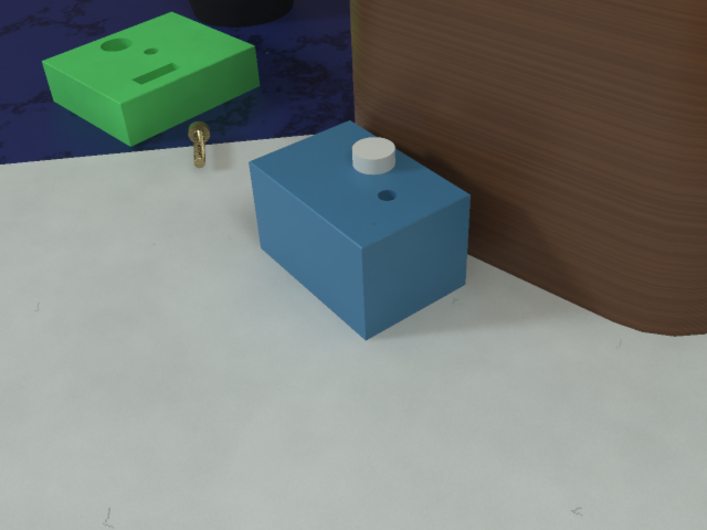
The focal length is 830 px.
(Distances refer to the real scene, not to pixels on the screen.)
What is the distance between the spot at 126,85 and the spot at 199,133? 51 millimetres.
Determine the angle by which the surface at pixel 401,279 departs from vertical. 0 deg.
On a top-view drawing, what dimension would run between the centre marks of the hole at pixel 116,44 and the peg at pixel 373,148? 232 millimetres.
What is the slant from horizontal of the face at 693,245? 90 deg.
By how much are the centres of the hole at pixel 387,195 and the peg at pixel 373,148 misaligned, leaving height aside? 24 millimetres.
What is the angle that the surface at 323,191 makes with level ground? 0 deg.
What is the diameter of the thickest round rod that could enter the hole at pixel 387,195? 7 millimetres.
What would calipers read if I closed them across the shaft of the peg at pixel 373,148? 18 millimetres.
